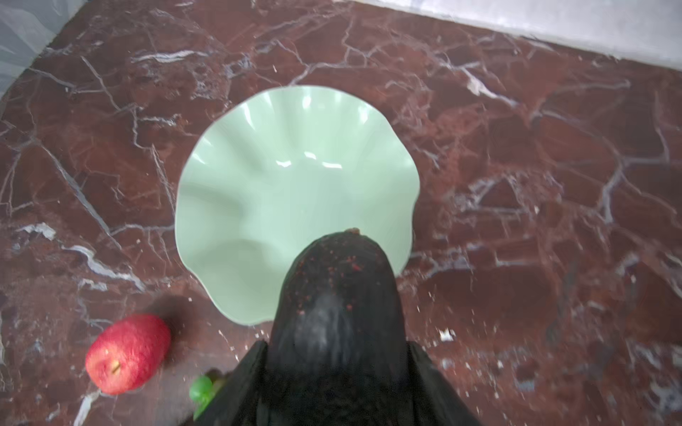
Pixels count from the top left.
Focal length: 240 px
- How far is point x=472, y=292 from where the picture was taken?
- It's 10in away.
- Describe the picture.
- A gripper holds a dark, avocado-like object in front of a pale green wavy-edged bowl on a reddish-brown marbled surface, with a red fruit and a small green item nearby.
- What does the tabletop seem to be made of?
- It looks like polished marble or a marble-patterned material.
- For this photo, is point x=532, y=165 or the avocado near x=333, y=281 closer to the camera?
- The avocado near x=333, y=281 is closer to the camera.
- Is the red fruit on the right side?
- No, it's on the left.
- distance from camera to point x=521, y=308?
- The depth is 9in.
